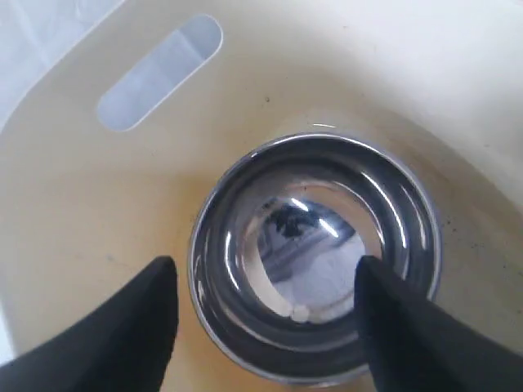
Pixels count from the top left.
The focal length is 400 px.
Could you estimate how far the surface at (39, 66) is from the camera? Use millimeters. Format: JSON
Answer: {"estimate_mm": 308}
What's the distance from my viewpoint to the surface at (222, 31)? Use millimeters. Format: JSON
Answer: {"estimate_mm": 207}
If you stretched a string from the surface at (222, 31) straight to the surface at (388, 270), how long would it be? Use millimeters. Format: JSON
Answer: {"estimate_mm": 151}
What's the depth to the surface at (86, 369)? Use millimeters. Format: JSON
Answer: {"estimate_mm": 64}
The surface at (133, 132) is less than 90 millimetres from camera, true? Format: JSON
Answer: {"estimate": false}
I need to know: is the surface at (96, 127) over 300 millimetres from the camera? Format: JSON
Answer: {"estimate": false}
